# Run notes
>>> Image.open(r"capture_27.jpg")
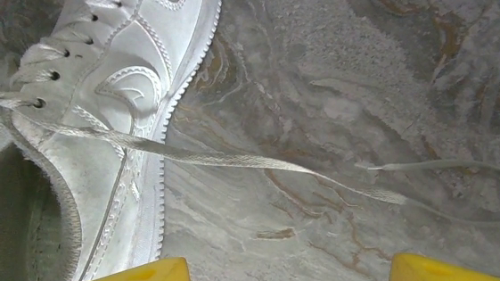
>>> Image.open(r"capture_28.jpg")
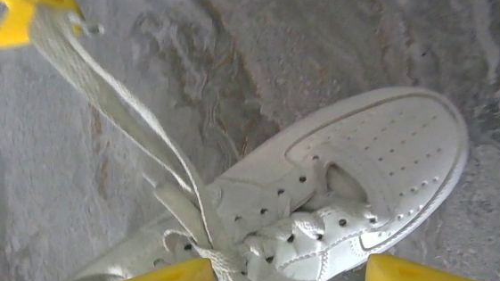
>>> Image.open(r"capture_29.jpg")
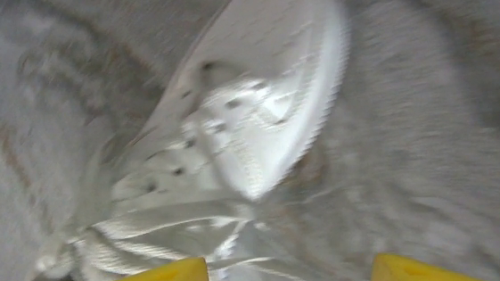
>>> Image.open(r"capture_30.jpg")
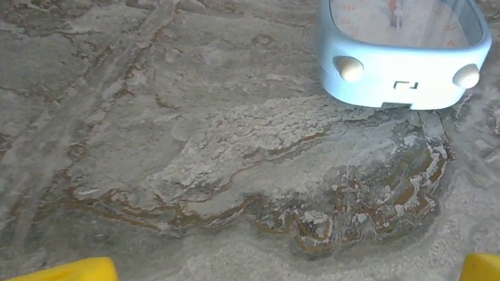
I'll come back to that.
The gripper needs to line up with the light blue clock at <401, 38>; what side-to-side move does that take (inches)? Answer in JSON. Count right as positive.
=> {"right_in": 2.5}
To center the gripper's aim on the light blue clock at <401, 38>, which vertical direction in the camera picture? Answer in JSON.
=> {"result": "up"}
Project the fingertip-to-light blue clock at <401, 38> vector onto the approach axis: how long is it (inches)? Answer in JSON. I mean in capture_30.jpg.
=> {"result_in": 5.0}
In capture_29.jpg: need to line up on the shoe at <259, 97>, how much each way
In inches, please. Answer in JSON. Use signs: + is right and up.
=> {"right_in": -0.5, "up_in": 0.9}
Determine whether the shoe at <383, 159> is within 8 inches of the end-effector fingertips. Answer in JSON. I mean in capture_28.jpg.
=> {"result": true}
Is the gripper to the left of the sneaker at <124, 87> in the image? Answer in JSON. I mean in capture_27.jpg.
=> {"result": false}
